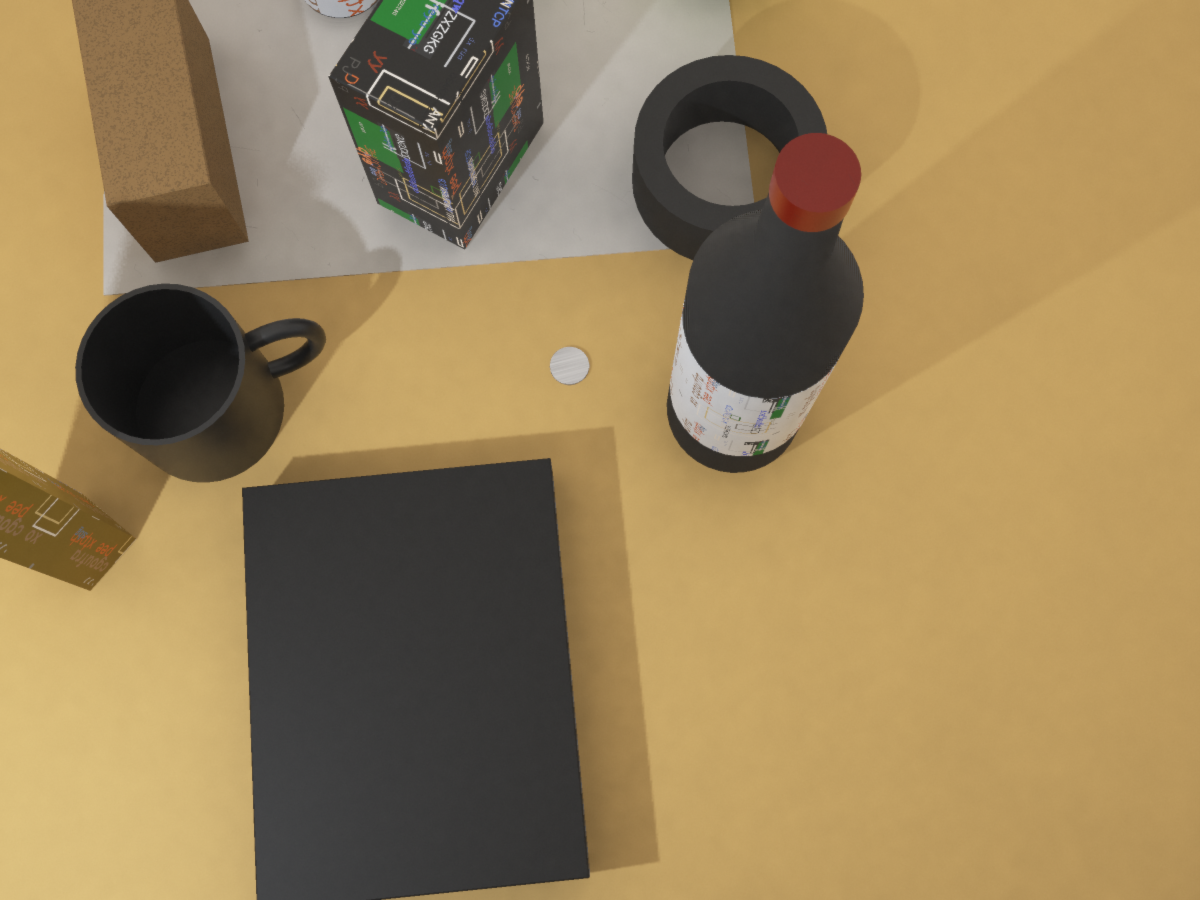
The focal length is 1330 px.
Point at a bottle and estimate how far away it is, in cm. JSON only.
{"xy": [768, 312], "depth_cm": 53.5}
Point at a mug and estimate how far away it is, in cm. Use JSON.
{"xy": [186, 377], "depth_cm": 75.4}
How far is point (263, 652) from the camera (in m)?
0.68
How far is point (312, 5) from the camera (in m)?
0.80
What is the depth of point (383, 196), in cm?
76.3
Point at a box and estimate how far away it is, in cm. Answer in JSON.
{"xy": [442, 106], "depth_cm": 63.5}
